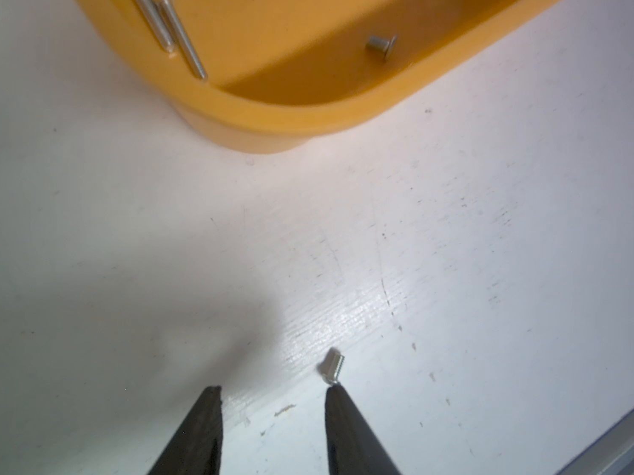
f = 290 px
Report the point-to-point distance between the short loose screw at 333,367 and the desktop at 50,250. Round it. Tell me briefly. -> That's roughly 0.13 m.
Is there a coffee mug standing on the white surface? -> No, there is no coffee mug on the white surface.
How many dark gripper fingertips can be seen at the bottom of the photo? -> There are two dark gripper fingertips.
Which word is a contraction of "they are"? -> They're
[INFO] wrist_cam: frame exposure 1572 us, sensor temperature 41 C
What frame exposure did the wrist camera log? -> 1572 us
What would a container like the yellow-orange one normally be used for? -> It is normally used for holding and sorting small parts or other little items.
